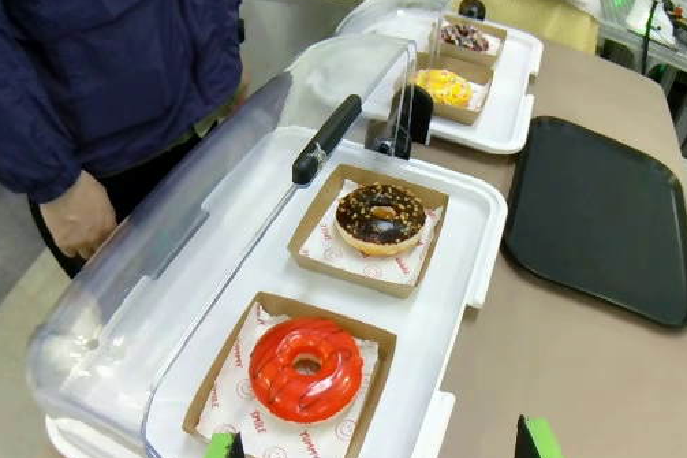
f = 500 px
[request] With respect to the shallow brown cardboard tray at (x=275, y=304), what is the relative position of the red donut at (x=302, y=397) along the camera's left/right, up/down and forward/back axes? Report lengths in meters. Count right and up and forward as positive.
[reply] 0.029, -0.068, -0.065
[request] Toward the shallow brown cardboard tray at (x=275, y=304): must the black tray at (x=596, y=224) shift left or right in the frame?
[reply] left
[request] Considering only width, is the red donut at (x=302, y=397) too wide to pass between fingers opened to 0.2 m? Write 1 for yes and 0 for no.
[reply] 0
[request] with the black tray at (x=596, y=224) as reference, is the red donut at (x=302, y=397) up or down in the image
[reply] down
